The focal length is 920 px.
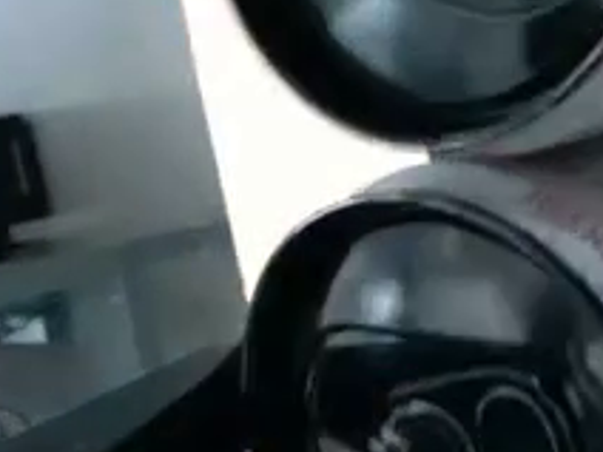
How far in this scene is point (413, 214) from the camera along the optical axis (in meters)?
0.089

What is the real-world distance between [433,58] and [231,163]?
0.884 feet

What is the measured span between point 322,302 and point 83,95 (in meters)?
1.901

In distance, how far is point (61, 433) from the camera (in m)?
0.085

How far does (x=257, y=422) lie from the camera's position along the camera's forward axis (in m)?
0.109

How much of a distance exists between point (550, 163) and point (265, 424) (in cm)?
4.4

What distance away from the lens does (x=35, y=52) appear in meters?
2.043

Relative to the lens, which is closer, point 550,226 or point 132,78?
point 550,226

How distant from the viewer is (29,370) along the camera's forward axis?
1744 mm

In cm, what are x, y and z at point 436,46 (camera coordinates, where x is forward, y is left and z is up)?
(8.8, -1.3, 1.7)

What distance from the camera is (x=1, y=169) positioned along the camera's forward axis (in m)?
2.048

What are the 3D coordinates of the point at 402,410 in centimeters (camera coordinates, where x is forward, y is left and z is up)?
(9.4, -1.1, -1.9)

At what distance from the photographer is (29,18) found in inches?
80.18

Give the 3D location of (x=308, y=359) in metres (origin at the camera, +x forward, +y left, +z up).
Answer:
(0.105, -0.001, -0.015)

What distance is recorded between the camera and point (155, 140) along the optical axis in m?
1.790

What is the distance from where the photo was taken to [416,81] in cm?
9.1

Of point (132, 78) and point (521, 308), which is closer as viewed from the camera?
point (521, 308)
